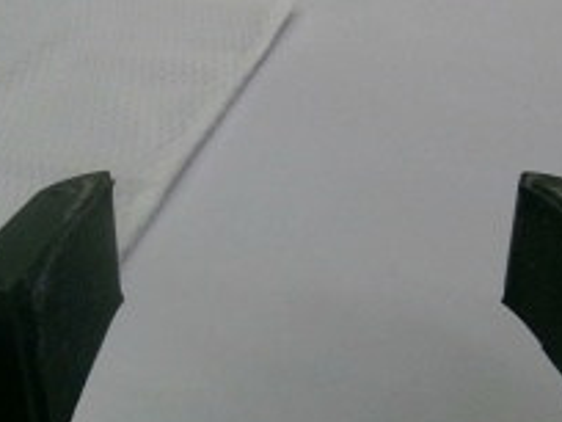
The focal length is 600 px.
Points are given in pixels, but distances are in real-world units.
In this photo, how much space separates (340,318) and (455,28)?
22.5cm

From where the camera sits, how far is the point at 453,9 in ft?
1.247

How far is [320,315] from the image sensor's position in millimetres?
215

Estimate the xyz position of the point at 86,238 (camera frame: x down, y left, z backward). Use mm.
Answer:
(4, 29, -89)

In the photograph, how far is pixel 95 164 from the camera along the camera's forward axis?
289mm

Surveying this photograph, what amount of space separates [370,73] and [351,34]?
4.9cm

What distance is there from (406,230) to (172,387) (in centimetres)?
10.9

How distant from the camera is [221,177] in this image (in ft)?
0.906

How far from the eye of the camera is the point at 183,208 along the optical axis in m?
0.264

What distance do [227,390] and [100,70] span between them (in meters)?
0.235

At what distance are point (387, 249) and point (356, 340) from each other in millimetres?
44

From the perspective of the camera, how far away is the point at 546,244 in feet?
0.302

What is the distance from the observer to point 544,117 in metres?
0.287

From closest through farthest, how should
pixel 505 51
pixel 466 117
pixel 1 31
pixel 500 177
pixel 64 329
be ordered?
pixel 64 329 < pixel 500 177 < pixel 466 117 < pixel 505 51 < pixel 1 31

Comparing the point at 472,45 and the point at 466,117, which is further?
the point at 472,45

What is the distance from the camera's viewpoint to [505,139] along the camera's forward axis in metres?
0.278

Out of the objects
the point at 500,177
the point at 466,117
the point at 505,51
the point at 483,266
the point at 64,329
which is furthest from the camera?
the point at 505,51

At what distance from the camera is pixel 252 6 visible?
40.5 centimetres

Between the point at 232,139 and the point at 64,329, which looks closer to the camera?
the point at 64,329

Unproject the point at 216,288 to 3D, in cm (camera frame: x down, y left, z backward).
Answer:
(2.9, 2.4, -22.9)

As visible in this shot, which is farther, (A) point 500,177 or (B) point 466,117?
(B) point 466,117

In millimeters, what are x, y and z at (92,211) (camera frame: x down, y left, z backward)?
(0, 29, -91)

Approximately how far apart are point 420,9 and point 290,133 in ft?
0.504
